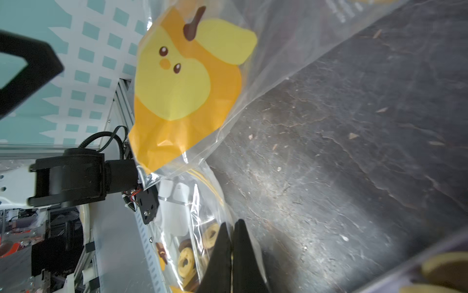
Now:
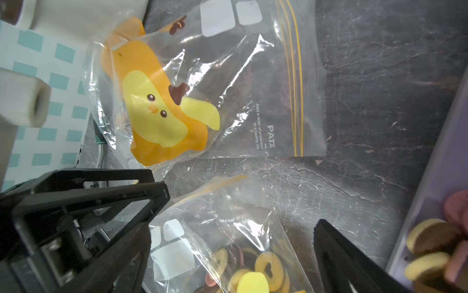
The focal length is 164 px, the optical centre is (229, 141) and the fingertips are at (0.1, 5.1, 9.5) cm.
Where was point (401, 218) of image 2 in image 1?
[432, 238]
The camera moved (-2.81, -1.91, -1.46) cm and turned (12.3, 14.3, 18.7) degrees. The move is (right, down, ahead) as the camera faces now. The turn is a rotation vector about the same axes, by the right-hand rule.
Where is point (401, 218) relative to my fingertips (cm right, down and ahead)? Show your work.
In image 1: (432, 238)
Lens distortion: small
Without the rotation = (432, 238) rotated by (-12.3, -14.3, -18.7) degrees = (385, 201)
Disparity in y = 201 − 218 = -17 px
Pixels from centre = 201 − 141 = 60 px
Depth = (focal length × move down − pixels from centre × move ahead) ÷ disparity = (164 × (-1.91) − 60 × (-1.46)) ÷ (-17) = (-313.24 − (-87.6)) ÷ (-17) = -225.64 ÷ (-17) = 13.3 cm
Right of the camera ≈ 13.9 cm
Down from the camera ≈ 5.8 cm
Offset = (right, down, depth) − fingertips = (13.9, 5.8, 13.3) − (0.1, 5.1, 9.5) = (13.8, 0.7, 3.8) cm
Is that point where the fingertips would close? no
